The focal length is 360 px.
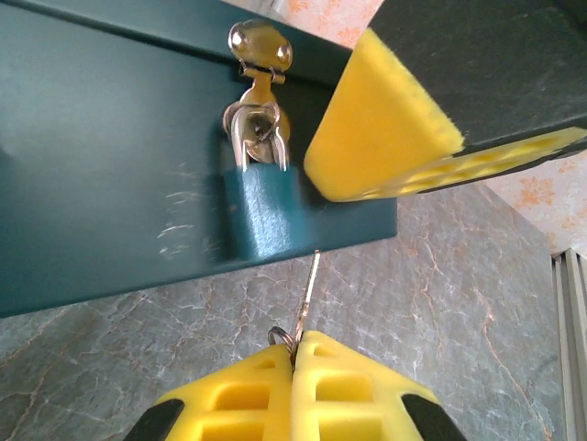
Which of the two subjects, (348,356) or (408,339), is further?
(408,339)

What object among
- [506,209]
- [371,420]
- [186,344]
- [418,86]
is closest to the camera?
[371,420]

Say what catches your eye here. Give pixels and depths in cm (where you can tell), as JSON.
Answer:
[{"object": "silver hasp", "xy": [260, 45]}, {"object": "thin silver key", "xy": [311, 285]}, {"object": "small teal-faced metal padlock", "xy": [262, 197], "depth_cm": 9.6}, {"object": "blue swirl-painted rectangular box", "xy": [110, 156]}]

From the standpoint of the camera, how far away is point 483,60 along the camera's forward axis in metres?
0.075

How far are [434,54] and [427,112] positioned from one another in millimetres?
13

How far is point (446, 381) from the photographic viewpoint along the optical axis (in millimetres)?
248

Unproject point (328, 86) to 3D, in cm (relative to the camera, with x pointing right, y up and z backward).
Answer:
(1.3, 4.3, -11.6)

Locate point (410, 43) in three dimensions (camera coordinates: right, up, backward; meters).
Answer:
(0.027, 0.039, -0.079)

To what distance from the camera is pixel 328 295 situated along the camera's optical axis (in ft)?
0.817

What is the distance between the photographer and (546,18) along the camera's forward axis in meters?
0.073

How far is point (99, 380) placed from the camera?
150 mm

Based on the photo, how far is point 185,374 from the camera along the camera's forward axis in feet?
0.553

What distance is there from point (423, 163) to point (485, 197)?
0.549 m

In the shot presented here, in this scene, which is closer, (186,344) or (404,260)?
(186,344)

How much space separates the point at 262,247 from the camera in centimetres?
9.3

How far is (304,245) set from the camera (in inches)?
4.01

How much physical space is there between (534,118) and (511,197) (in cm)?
62.2

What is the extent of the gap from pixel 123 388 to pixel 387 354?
162 mm
